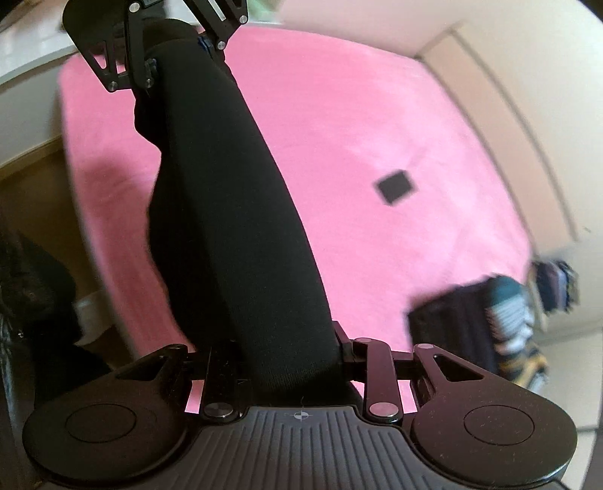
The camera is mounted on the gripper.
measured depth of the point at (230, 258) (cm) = 9.5
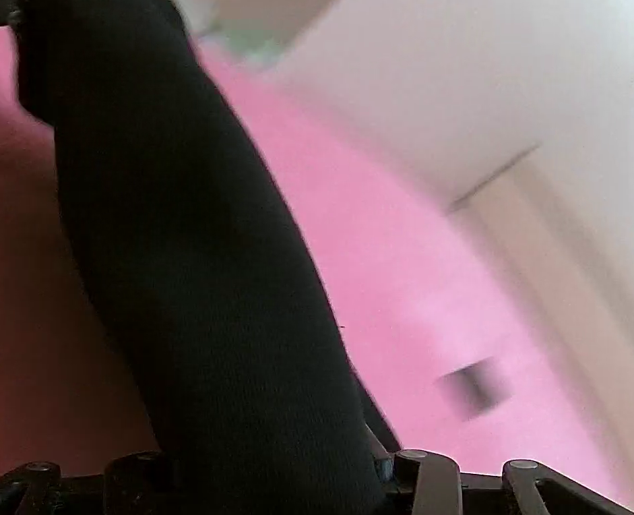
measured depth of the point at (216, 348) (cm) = 9.7
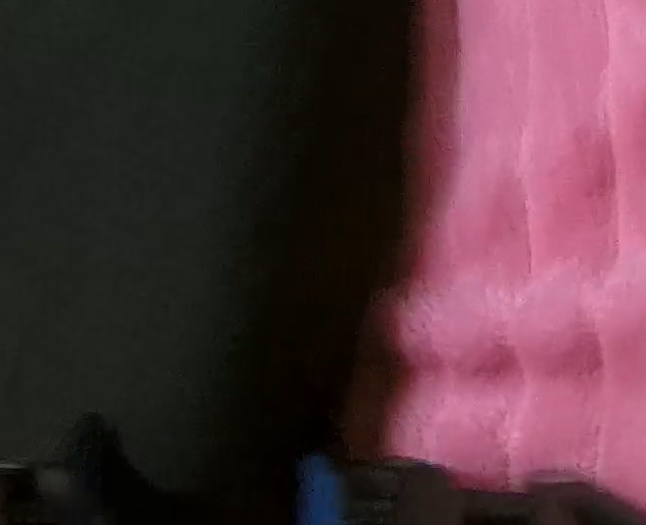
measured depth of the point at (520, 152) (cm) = 11.6
